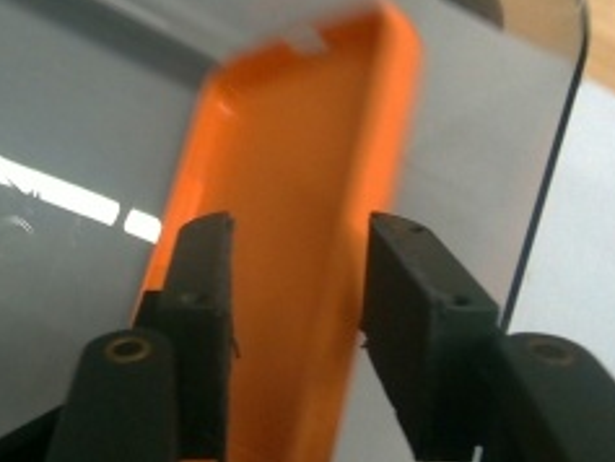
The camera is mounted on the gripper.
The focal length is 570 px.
Input: Check if the spot at (533,136) is closer to camera than the spot at (120,42). Answer yes or no.
Output: no
Input: Which is the more distant of the spot at (439,388) and the spot at (470,125)?
Output: the spot at (470,125)
Input: Give me the range from the camera to the spot at (566,125). (in centimetres)
Output: 23.4 cm
Input: How far is the spot at (120,42) from the spot at (566,125) in centimetres?
Output: 17.3 cm
Input: Can you measure the spot at (533,136) to the spot at (478,86) in centimetres?
Output: 2.9 cm
Input: Could you estimate how far the spot at (478,86) is from the camera in centimetres?
Output: 22.3 cm
Input: What's the depth of the spot at (426,198) in this frame in centimetres?
Output: 20.7 cm
